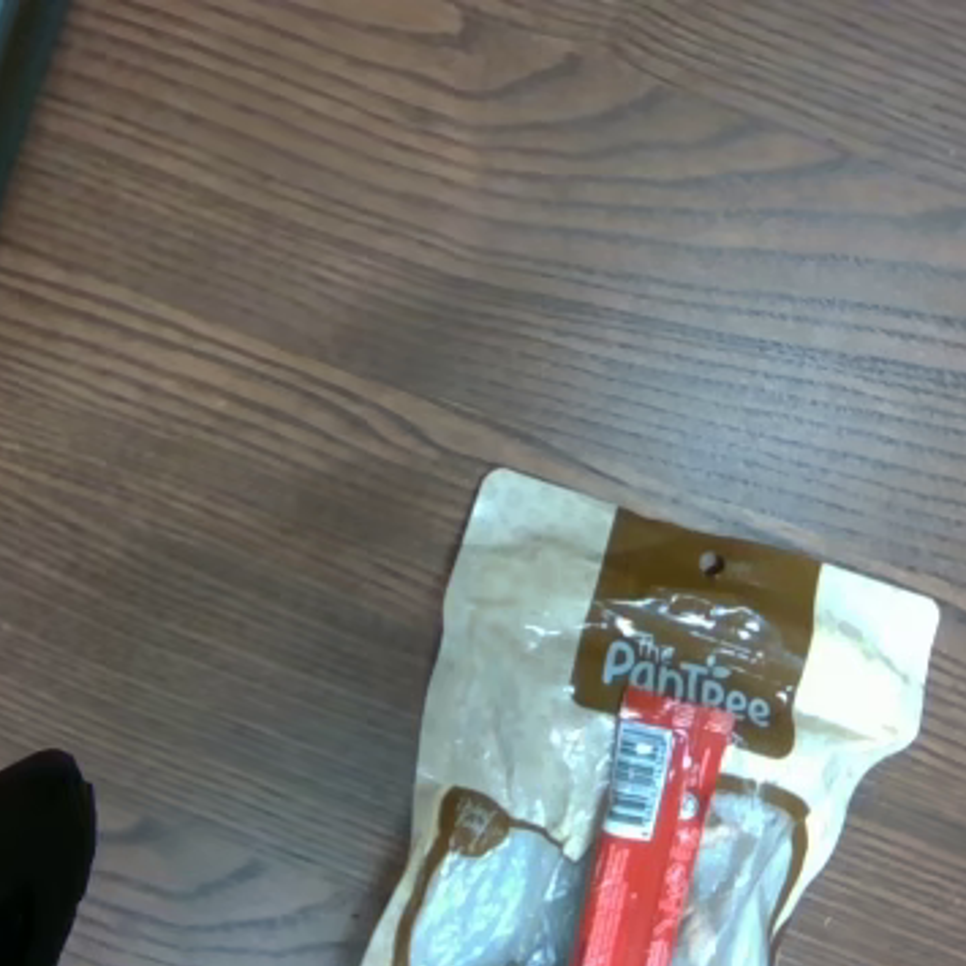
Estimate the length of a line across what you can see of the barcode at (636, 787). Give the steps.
Actual size ≈ 3.3 cm
Edges: (628, 837), (647, 725)
Size in pixels = √((647 − 628)² + (837 − 725)²) = 114 px
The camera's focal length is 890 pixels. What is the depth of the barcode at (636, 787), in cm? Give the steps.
Distance = focal length × actual size ÷ size in pixels = 890 × 3.3 ÷ 114 = 25.8 cm
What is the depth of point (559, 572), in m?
0.273
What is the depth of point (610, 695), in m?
0.262
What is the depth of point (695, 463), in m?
0.288
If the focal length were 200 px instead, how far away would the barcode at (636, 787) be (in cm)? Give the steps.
Distance = focal length × actual size ÷ size in pixels = 200 × 3.3 ÷ 114 = 5.8 cm
